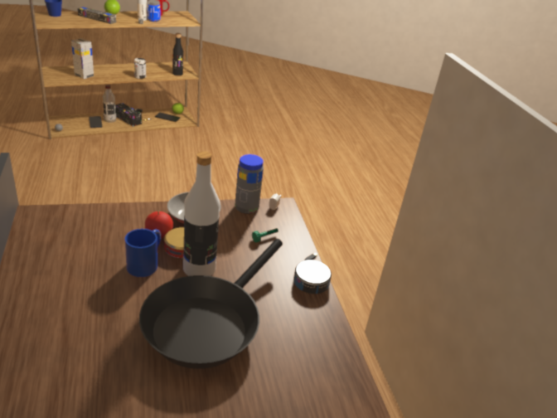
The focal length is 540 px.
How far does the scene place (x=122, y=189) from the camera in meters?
2.58

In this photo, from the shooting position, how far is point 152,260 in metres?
1.20

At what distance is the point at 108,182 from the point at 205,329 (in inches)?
67.63

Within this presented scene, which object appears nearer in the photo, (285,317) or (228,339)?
(228,339)

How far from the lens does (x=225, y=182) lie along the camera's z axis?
2.74 m

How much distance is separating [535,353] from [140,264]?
85.4 cm

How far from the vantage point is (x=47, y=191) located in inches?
98.50

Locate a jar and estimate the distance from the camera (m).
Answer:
(249, 183), 1.406 m

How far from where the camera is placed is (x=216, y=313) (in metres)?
1.14

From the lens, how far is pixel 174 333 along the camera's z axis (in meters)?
1.08

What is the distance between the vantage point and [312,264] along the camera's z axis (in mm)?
1262

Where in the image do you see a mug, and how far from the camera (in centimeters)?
(142, 256), 117.7 centimeters

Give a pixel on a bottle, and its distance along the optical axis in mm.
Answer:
(201, 221), 1139 mm

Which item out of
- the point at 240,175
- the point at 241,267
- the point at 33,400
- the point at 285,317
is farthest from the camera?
the point at 240,175

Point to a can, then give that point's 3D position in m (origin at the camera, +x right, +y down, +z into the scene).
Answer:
[312,277], at (0.076, 0.155, 1.225)

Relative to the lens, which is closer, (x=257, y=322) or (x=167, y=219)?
(x=257, y=322)

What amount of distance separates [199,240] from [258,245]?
0.23m

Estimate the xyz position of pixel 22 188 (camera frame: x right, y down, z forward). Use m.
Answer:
(-1.204, -0.096, 2.496)

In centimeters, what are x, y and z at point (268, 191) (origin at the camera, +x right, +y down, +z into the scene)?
(-5.3, -8.5, 271.6)

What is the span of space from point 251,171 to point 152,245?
346 mm

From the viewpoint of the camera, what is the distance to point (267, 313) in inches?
45.83
